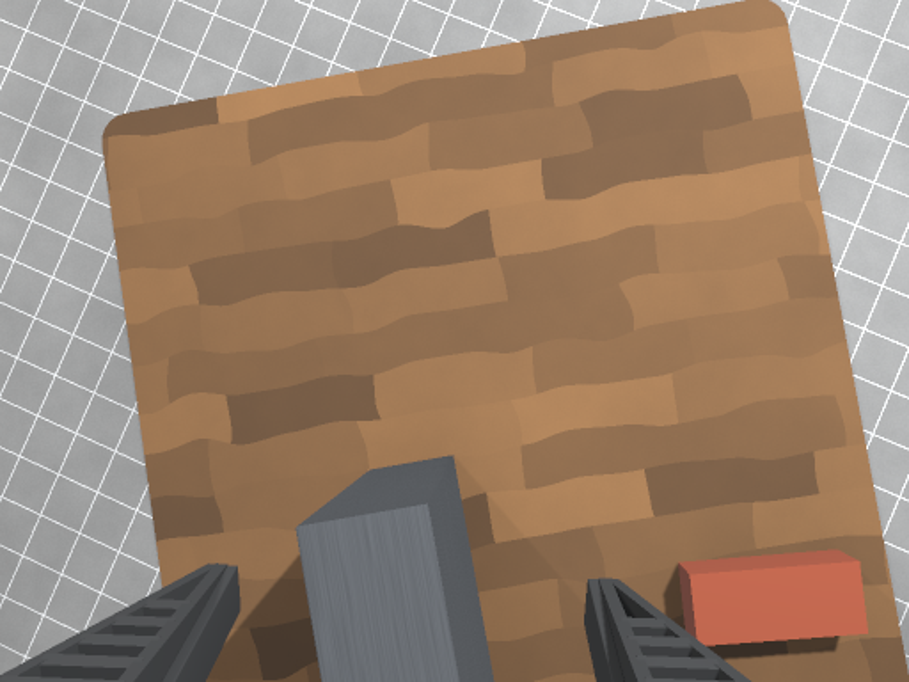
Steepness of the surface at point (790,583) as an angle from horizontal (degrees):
0 deg
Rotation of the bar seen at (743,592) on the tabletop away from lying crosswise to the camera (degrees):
5 deg
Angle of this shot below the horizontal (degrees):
86 deg
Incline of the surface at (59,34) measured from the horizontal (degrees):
0 deg
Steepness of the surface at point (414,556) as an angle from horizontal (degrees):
0 deg
